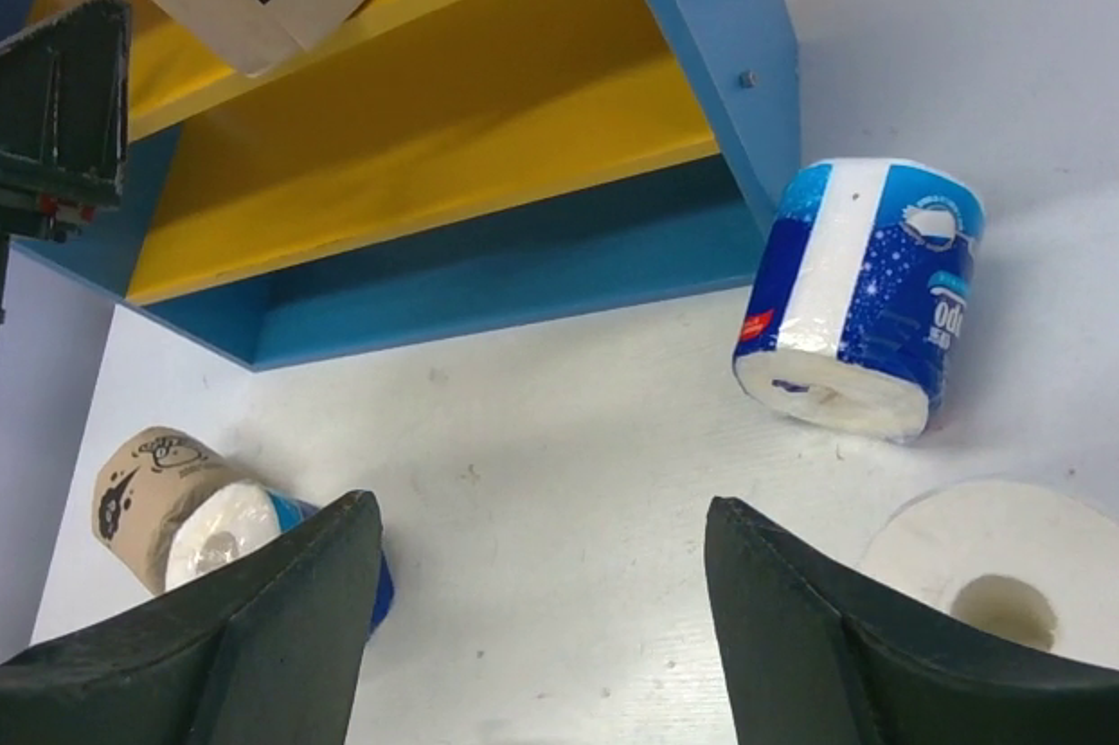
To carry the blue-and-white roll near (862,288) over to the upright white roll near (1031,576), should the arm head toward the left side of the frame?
No
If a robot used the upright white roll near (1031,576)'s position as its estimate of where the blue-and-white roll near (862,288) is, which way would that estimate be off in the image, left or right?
Right
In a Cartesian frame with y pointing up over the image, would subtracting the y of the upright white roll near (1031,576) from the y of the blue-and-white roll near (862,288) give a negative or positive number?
Positive
